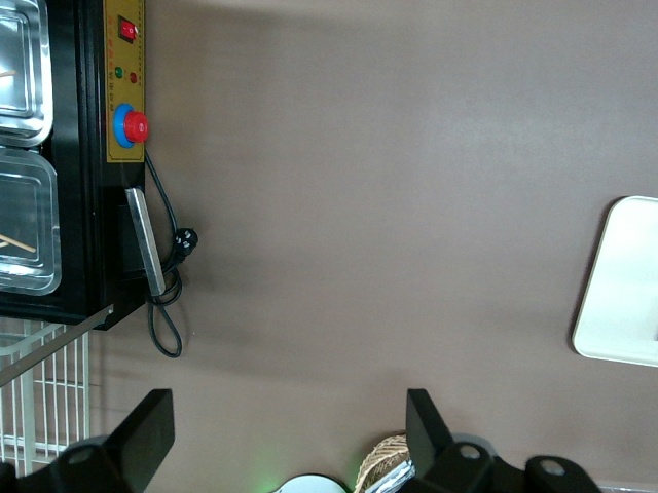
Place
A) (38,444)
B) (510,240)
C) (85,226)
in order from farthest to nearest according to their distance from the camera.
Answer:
(38,444) > (510,240) > (85,226)

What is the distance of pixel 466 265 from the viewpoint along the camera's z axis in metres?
0.61

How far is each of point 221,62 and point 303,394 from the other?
0.54 metres

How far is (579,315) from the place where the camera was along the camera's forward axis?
611mm

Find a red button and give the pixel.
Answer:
[132,124]

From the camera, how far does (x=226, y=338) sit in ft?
2.17

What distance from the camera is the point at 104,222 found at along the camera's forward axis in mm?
495

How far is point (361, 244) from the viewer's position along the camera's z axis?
2.004 ft

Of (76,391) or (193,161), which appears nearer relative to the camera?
(193,161)

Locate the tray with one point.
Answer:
[627, 289]

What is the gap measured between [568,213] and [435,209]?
193 millimetres

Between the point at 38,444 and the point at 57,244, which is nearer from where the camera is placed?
the point at 57,244

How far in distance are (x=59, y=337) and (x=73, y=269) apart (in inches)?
3.27

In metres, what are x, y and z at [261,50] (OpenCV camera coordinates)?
(-0.099, -0.284, 0.560)

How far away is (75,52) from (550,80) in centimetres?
59.6

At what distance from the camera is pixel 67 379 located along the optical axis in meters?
0.69

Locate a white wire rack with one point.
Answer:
(46, 396)

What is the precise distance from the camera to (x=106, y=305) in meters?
0.52

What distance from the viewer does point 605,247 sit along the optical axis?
58.2cm

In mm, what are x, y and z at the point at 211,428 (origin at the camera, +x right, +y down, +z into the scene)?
(-213, 312, 700)
